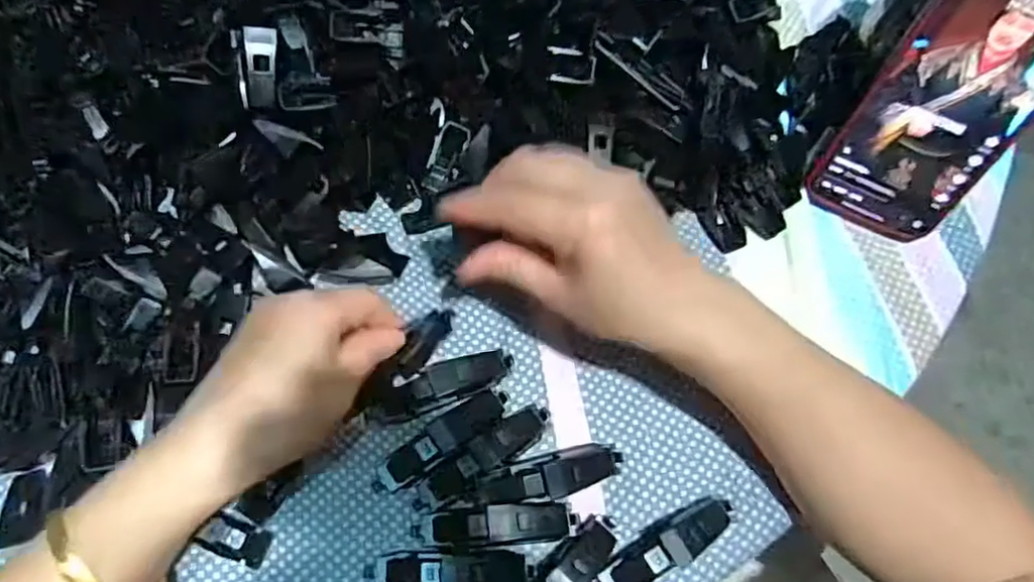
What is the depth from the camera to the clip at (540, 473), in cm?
32.2
